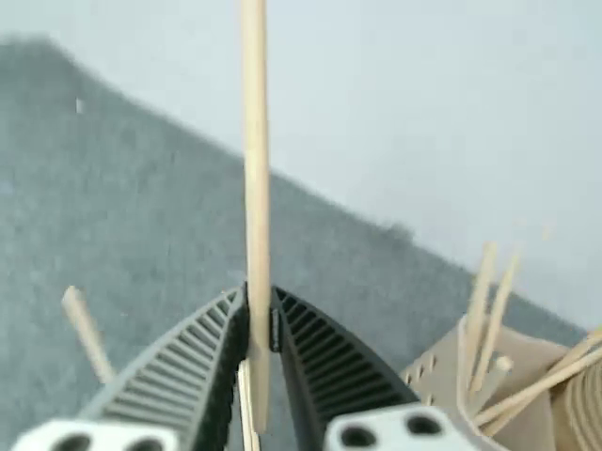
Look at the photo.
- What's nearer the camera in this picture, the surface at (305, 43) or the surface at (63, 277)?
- The surface at (63, 277).
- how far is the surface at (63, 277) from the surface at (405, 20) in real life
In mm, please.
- About 356 mm.
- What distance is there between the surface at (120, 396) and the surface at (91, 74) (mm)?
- About 484 mm.
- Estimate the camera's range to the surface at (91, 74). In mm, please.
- About 476 mm.
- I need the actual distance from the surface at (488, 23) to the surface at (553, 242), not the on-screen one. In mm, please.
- About 255 mm.
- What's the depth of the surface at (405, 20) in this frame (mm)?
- About 366 mm.
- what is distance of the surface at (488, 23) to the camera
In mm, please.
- About 345 mm.
